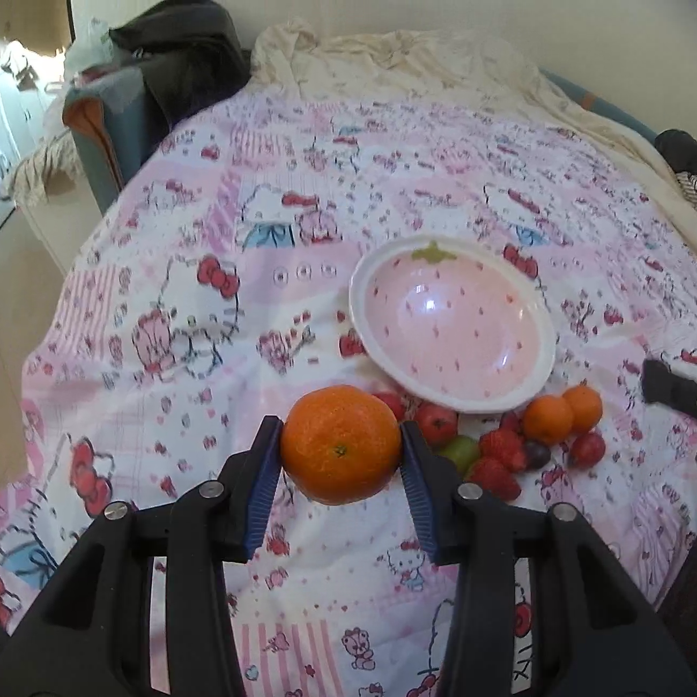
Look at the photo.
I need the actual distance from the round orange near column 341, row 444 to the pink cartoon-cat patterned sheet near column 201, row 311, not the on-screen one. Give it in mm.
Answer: 209
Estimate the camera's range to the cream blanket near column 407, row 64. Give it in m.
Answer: 0.921
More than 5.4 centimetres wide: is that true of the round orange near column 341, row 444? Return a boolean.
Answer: False
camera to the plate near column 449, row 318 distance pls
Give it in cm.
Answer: 29.9
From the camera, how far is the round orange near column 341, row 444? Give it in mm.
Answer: 98
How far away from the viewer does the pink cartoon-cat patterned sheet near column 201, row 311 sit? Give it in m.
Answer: 0.261
